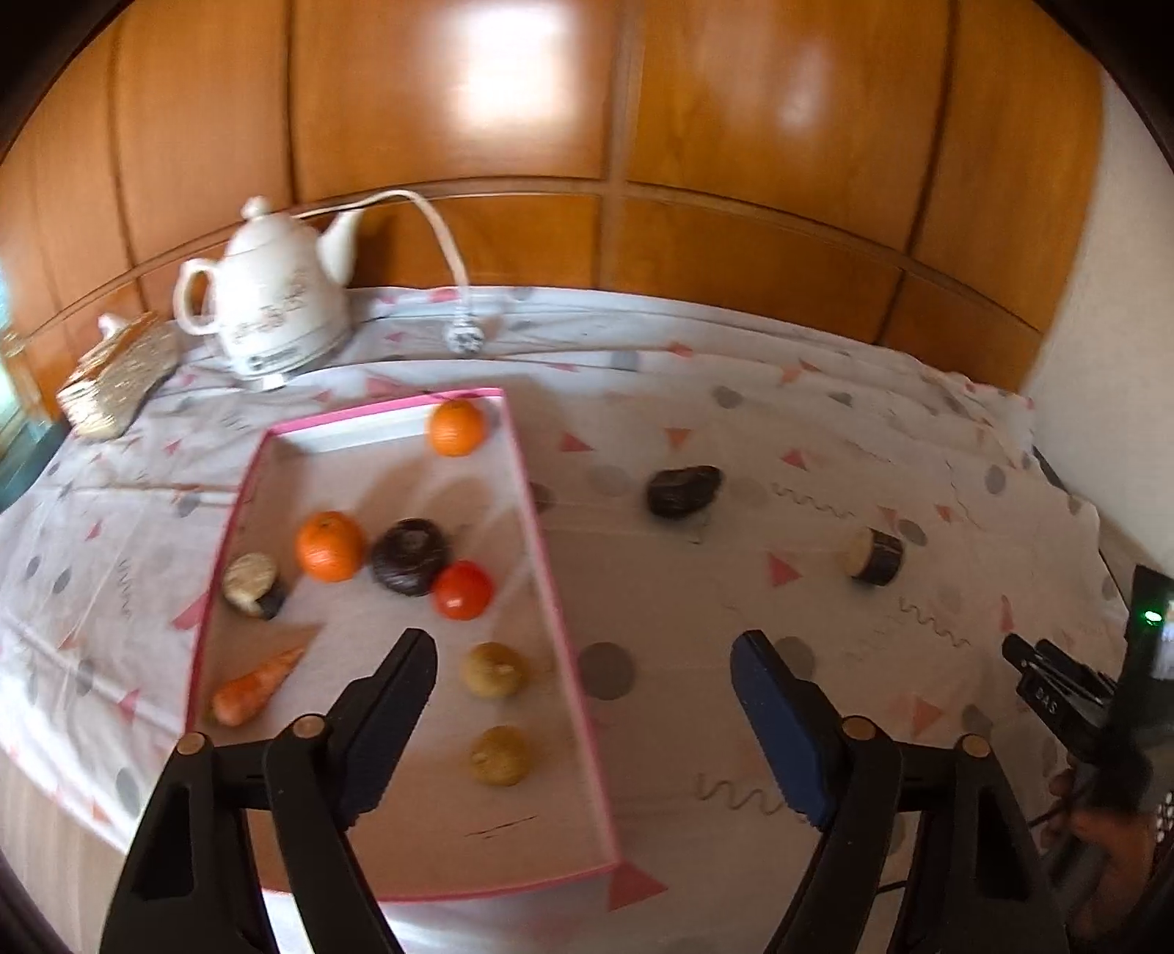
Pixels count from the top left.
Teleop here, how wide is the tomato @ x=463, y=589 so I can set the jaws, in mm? 28
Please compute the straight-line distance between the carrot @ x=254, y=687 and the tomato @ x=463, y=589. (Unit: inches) 4.7
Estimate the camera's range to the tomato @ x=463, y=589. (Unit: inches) 8.1
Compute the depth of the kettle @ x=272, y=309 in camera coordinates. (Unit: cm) 32.2
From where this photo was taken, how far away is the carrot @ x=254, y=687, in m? 0.163
